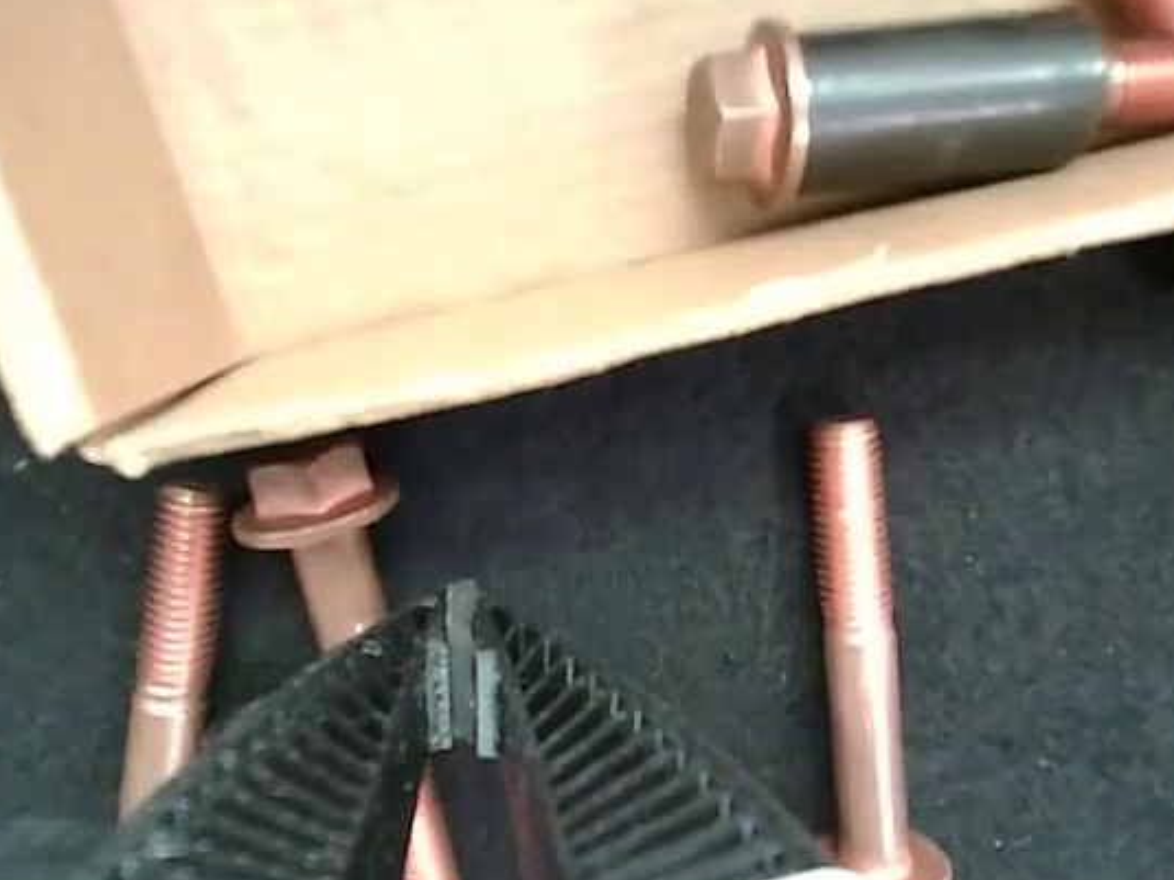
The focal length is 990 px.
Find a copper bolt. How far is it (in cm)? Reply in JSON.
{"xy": [172, 652], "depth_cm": 14.0}
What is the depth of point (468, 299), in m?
0.139
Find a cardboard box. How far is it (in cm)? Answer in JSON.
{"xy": [255, 198], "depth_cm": 13.7}
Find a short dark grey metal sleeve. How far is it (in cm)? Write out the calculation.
Position in the image: (949, 104)
Edges: (808, 115), (1108, 88)
Size in pixels = √((1108 - 808)² + (115 - 88)²) = 301 px
Physical size ≈ 3.6 cm
Distance = focal length × physical size / size in pixels = 990 × 3.6 / 301 = 11.8 cm
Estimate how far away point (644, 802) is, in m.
0.095
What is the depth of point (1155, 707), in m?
0.147
